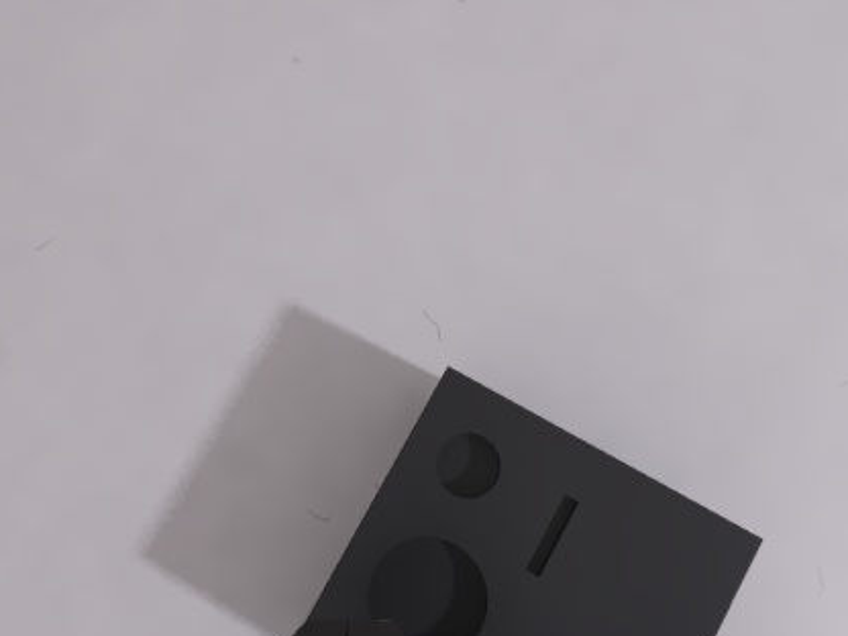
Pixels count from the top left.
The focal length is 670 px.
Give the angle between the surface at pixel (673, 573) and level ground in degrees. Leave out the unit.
0
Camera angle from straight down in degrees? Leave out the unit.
11
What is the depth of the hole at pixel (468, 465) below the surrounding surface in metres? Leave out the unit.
0.006
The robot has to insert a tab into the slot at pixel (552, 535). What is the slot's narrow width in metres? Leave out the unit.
0.004
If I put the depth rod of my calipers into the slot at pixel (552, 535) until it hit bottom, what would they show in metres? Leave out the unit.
0.004
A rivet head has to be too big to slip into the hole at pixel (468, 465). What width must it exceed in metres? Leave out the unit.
0.017
